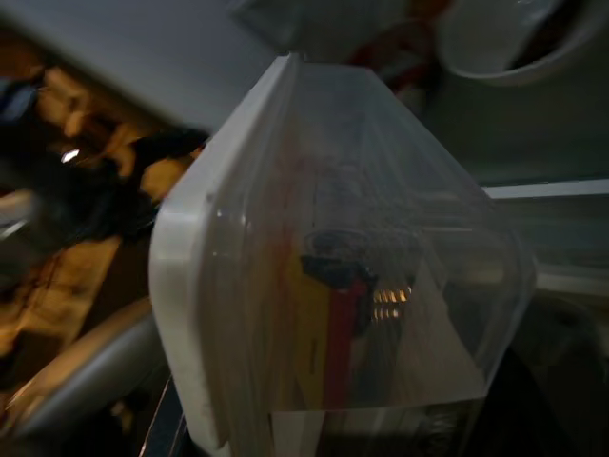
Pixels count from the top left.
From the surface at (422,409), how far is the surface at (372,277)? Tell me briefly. Straight line: 2.5 cm.
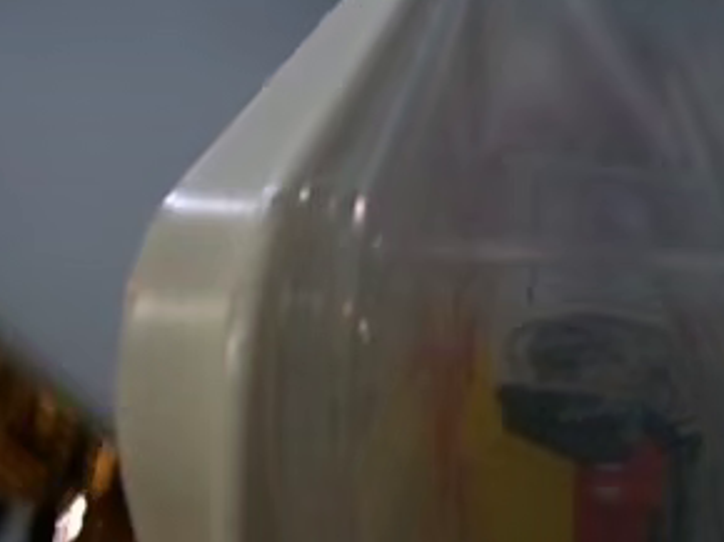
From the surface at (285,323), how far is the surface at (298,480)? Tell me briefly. Straight line: 1.0 cm.
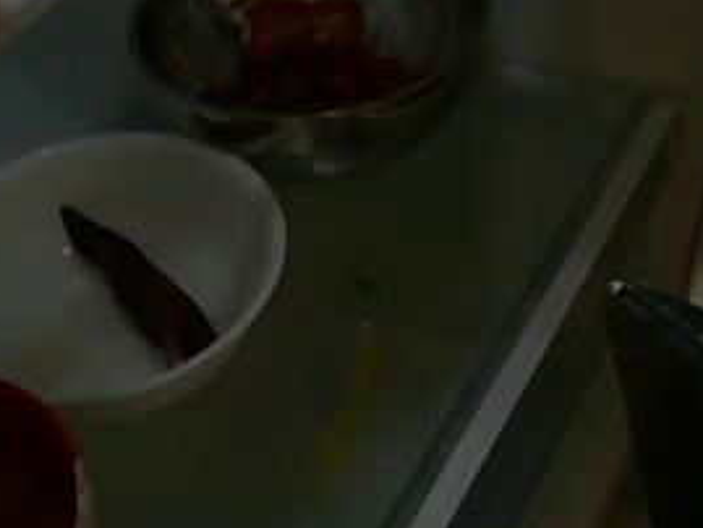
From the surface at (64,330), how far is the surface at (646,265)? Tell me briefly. Straight line: 33.9 cm.
